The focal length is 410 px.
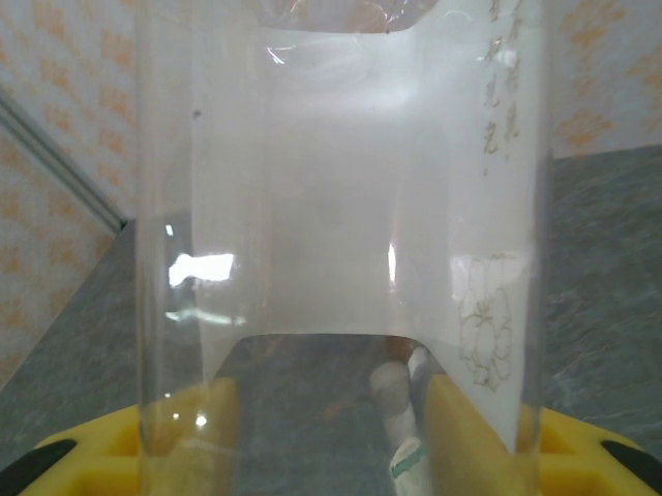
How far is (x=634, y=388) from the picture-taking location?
1.034 feet

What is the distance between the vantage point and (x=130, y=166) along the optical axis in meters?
0.738

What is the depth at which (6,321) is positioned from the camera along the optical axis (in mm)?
679

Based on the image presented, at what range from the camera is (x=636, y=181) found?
1.464 ft

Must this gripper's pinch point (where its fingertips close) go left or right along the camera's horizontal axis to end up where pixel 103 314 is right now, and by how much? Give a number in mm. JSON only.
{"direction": "left", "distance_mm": 366}

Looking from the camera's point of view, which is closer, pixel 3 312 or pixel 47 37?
pixel 47 37

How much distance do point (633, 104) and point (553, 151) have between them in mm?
92

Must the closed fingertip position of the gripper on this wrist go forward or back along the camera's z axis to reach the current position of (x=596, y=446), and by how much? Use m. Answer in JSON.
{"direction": "back", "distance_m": 0.032}

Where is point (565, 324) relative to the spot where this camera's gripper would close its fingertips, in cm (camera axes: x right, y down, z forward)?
(21.0, 3.8, 27.4)

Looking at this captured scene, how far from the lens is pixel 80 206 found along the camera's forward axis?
2.633ft

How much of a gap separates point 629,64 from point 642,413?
0.346 meters

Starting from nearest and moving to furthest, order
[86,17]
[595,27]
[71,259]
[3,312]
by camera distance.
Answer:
[595,27], [86,17], [3,312], [71,259]

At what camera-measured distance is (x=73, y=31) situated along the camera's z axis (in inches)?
21.82

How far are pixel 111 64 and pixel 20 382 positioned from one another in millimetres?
488

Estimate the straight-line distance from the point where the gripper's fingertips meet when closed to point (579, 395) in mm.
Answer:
317

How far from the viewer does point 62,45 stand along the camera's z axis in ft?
1.890

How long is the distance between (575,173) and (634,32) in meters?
0.152

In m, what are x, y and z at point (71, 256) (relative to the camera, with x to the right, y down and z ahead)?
(-0.514, 0.024, 0.783)

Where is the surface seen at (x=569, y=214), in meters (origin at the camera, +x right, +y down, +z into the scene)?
(0.262, -0.034, 0.448)

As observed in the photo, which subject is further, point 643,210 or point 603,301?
point 643,210

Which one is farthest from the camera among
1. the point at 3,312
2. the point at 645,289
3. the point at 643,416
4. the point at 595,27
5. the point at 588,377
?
the point at 3,312

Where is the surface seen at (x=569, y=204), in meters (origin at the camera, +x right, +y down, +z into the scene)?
(0.267, -0.046, 0.457)

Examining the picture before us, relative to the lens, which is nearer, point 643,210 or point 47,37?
point 643,210

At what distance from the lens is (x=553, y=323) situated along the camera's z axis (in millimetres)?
372

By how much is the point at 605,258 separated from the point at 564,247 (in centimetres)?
3.9

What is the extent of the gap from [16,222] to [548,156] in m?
0.848

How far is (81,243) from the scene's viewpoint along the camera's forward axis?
802mm
